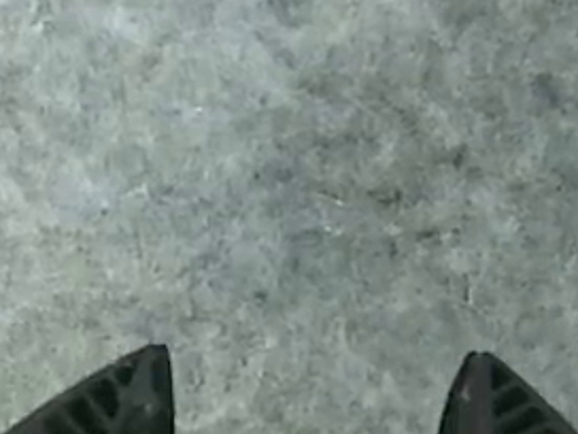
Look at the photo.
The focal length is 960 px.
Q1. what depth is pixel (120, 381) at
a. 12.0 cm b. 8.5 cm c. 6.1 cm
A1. a

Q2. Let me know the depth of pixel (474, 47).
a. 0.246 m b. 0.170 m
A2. b

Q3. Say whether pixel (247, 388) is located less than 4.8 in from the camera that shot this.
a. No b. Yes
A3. a

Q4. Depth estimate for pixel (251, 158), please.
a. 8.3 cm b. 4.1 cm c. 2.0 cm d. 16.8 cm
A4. d

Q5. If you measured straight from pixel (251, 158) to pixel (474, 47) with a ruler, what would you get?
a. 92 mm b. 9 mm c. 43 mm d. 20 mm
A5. c

